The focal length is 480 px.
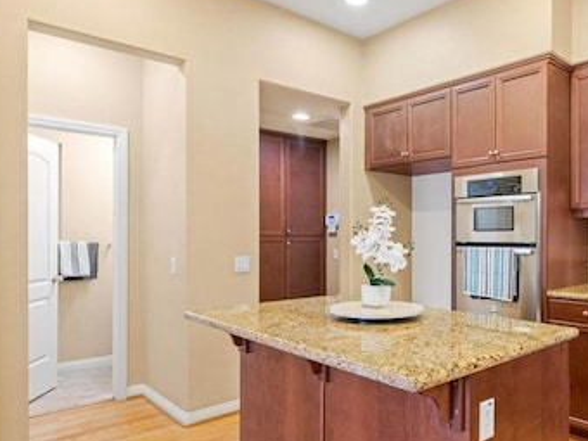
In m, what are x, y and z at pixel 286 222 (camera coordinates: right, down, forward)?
(-0.05, 0.03, 6.03)

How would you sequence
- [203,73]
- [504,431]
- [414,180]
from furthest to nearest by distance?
[414,180] → [203,73] → [504,431]

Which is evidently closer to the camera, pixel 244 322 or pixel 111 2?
pixel 244 322

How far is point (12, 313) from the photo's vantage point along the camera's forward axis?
9.89 ft

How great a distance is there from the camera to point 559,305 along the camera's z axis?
9.24 ft

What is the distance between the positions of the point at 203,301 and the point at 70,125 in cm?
169

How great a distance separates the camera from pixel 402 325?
1.91m

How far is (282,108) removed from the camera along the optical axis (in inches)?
191

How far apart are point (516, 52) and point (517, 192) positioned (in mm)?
965

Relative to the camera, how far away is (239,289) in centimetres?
378

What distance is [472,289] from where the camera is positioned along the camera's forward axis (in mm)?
3356

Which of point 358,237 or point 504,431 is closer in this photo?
point 504,431

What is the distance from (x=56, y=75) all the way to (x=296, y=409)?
318cm

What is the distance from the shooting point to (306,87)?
164 inches

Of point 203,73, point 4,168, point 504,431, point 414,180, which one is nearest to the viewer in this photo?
point 504,431

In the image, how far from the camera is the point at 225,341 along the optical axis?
12.2 feet

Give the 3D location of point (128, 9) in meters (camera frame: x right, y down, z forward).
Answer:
(-1.01, -1.34, 3.43)

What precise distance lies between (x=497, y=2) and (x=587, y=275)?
208 centimetres

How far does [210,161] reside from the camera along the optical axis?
3.68 m

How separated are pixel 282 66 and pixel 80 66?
150 centimetres

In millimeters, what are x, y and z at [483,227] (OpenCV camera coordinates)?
(1374, 49, 3308)

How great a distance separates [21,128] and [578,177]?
342cm
